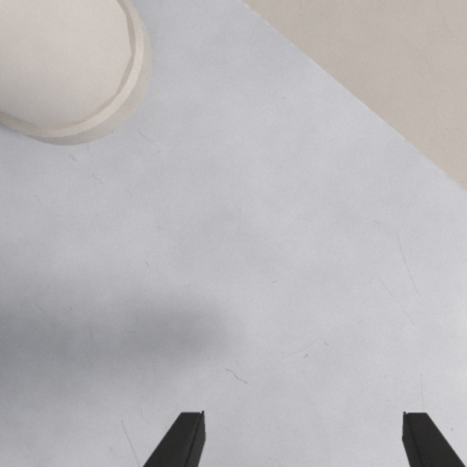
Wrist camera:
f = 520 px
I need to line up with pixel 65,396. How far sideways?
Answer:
Left 12.0 cm.
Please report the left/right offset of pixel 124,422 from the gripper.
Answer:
Left 9.0 cm.
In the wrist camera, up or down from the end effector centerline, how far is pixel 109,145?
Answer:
Up 8.1 cm.
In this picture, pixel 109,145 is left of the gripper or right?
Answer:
Left.
